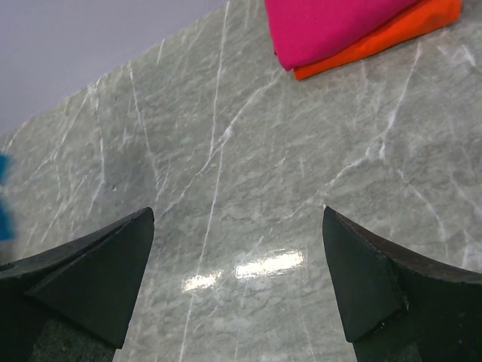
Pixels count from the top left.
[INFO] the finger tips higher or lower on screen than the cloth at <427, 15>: Lower.
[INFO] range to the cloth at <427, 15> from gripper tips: 0.346 m.
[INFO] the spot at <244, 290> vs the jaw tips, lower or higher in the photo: Lower.
